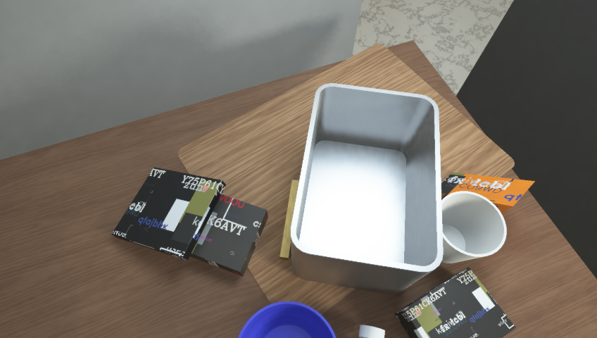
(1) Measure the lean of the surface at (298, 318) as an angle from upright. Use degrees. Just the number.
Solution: 34
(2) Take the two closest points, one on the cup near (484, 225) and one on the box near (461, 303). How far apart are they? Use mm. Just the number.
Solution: 9
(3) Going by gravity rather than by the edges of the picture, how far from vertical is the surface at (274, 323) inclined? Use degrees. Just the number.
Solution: 39
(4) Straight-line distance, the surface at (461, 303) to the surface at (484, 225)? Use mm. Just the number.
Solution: 108
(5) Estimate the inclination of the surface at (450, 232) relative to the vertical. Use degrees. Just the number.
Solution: 90
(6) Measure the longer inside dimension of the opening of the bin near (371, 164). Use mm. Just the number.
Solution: 221
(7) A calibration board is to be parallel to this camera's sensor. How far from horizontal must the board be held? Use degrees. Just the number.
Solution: 28
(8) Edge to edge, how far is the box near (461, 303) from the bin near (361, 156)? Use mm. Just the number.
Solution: 18
